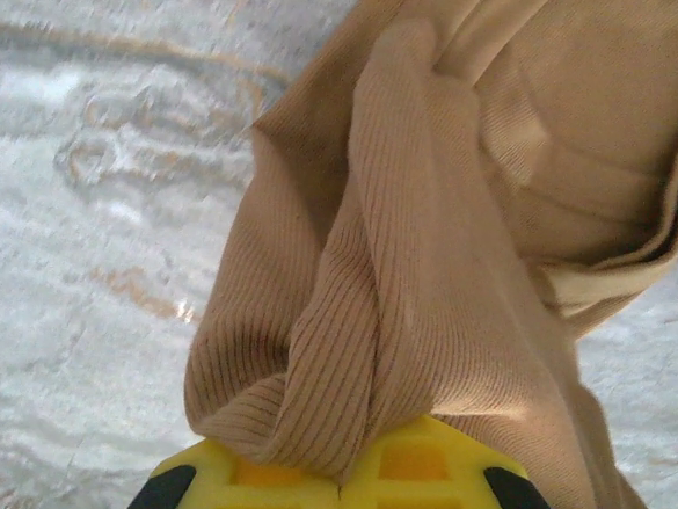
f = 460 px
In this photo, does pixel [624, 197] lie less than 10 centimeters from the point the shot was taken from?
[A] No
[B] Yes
A

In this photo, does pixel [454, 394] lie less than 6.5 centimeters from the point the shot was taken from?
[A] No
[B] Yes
A

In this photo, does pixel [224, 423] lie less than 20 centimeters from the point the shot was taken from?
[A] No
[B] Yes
B

